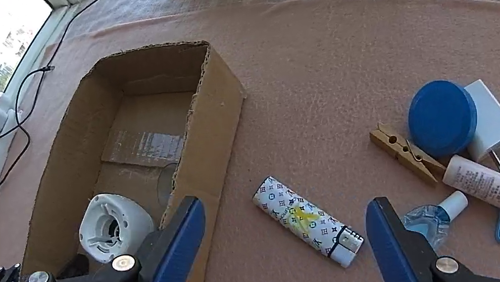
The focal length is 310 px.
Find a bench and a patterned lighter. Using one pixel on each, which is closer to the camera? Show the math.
Bench: at (334, 53), depth ≈ 26.2 cm
Patterned lighter: at (308, 220), depth ≈ 19.4 cm
Compare the depths: 19.4 < 26.2
Closer: patterned lighter
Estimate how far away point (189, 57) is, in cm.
24.3
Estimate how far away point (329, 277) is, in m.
0.182
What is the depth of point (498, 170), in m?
0.168
